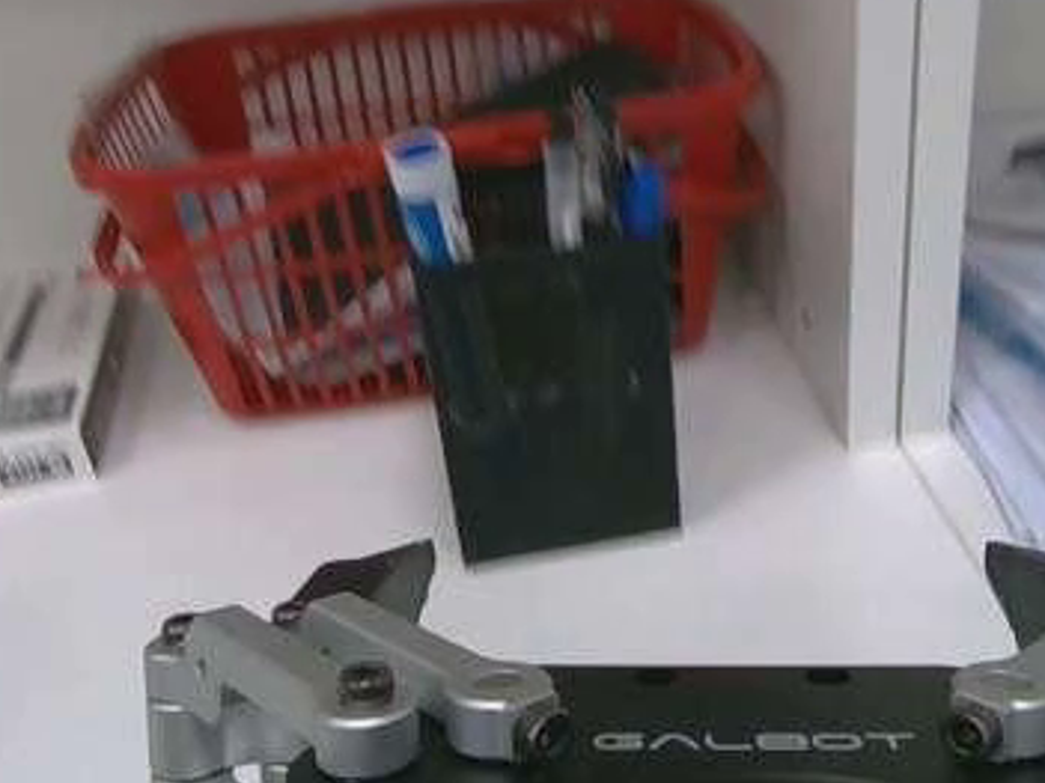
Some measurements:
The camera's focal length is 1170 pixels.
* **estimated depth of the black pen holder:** 34.5 cm
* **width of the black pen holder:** 6.9 cm
